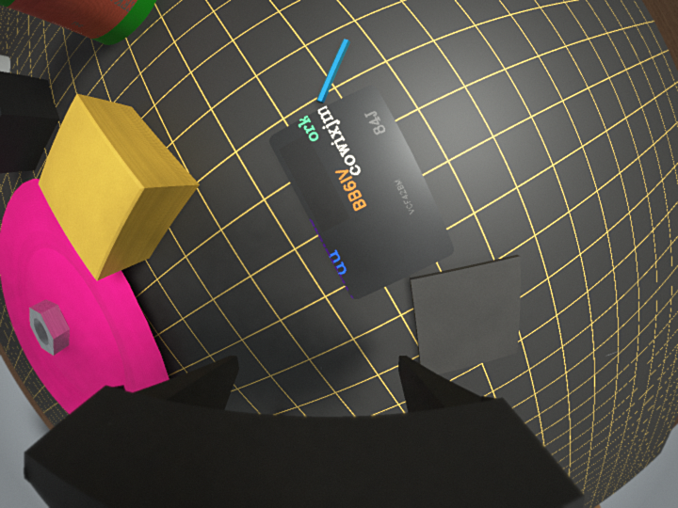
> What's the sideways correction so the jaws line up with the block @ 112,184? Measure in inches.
Around 3.1 in left.
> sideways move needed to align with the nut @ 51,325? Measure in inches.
My estimate is 8.4 in left.
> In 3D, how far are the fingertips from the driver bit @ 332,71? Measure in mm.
That's about 125 mm.
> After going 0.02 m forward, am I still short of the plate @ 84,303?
yes
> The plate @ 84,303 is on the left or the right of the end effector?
For the plate @ 84,303, it's left.
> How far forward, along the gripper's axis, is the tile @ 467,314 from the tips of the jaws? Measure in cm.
2.4 cm.
